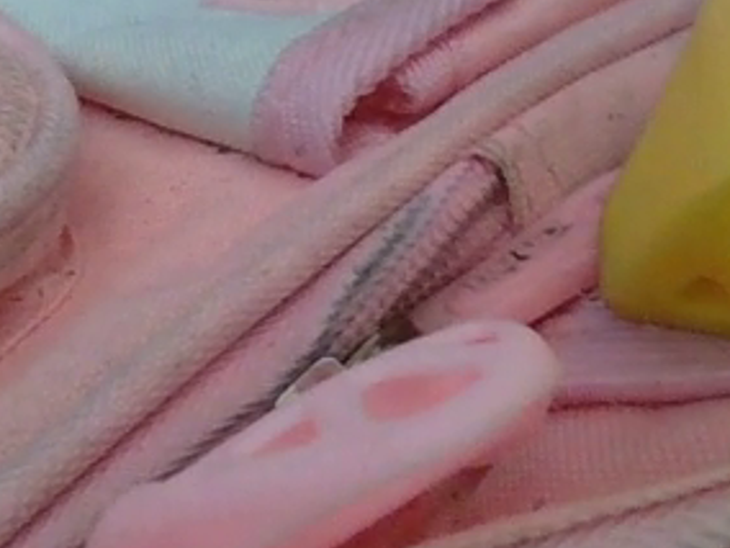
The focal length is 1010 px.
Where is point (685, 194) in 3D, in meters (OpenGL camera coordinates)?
(0.023, 0.006, -0.071)

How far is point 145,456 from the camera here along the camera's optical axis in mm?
82

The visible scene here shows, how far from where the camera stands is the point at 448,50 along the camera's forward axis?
0.12 meters

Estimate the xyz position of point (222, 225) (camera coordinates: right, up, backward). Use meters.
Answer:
(-0.016, 0.005, -0.115)

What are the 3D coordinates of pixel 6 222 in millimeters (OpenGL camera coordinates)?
(-36, 5, -104)

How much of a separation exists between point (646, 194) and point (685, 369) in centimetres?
1.4

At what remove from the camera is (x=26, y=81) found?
12.0cm

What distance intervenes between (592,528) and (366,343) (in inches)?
1.27

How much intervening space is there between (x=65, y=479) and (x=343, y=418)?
0.95 inches

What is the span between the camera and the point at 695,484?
2.69 inches

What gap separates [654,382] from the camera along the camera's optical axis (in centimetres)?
7.9

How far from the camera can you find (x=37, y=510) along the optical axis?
0.08 meters

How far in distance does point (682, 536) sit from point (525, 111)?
0.175 feet

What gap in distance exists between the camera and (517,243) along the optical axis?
0.10 meters

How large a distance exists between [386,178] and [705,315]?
0.04 metres

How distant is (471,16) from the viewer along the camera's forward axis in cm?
12.9

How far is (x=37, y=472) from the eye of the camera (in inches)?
3.12
